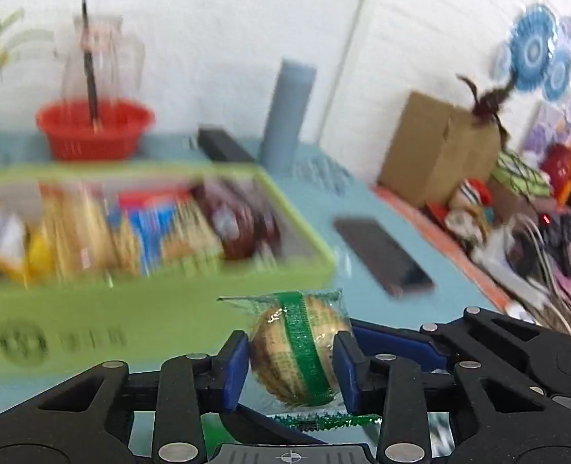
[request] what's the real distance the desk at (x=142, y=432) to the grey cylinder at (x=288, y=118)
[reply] Roughly 0.499 m.
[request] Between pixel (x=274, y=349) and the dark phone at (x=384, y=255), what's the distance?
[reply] About 0.371 m, straight-line.
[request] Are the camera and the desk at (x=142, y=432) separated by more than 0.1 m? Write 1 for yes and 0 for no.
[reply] 1
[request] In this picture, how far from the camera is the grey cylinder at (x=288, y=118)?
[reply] Maybe 0.593 m.
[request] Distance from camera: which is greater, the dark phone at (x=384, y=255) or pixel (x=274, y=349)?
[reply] The dark phone at (x=384, y=255) is further.
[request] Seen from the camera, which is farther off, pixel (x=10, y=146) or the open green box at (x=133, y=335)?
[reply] That would be pixel (x=10, y=146).
